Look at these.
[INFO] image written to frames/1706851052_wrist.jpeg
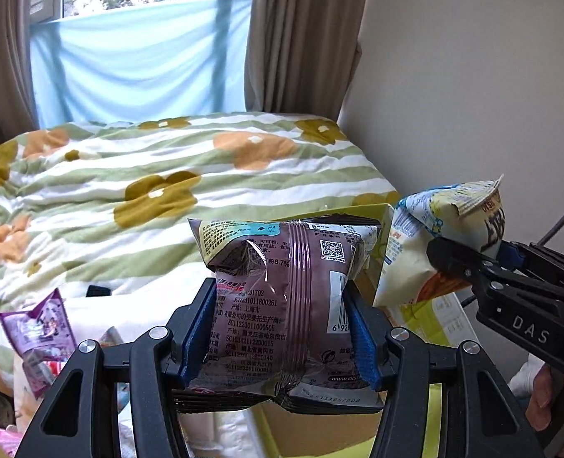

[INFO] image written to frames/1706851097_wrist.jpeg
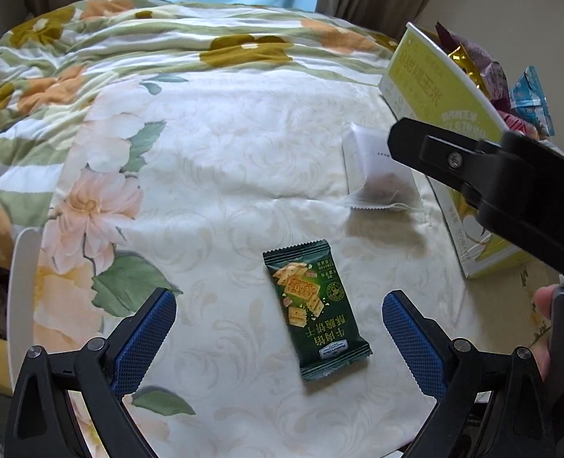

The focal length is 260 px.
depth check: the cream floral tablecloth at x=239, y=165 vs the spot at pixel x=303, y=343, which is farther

The cream floral tablecloth at x=239, y=165.

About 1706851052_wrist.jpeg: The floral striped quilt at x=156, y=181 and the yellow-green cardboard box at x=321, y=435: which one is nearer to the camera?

The yellow-green cardboard box.

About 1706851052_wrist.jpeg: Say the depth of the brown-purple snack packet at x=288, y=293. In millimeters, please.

99 millimeters.

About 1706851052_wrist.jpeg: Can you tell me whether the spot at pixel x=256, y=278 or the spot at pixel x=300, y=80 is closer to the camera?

The spot at pixel x=256, y=278.

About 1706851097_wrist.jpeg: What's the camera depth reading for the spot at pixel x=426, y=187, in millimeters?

290 millimeters.

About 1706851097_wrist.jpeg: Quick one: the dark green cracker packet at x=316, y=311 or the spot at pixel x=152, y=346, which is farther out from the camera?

The dark green cracker packet at x=316, y=311.

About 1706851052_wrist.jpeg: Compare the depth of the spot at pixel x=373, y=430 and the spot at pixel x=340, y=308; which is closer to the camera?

The spot at pixel x=340, y=308.

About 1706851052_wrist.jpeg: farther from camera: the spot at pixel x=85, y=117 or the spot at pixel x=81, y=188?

The spot at pixel x=85, y=117.

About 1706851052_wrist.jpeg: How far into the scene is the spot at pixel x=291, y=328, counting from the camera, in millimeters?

95 millimeters.

